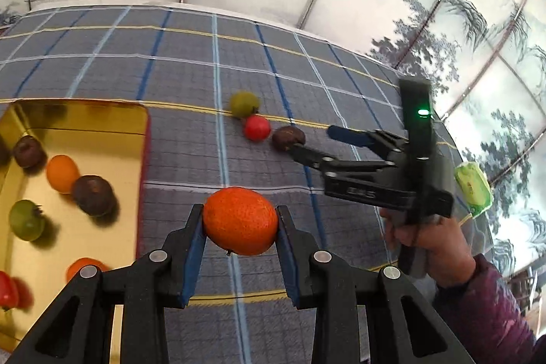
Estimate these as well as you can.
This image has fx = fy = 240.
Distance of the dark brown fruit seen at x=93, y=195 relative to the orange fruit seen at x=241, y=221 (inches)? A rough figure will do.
Roughly 5 in
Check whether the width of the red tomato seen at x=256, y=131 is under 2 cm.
No
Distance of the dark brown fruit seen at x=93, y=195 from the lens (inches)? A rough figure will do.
Roughly 7 in
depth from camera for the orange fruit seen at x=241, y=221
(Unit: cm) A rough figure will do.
Roughly 10 cm
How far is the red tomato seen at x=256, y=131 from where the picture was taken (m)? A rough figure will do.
Roughly 0.27 m
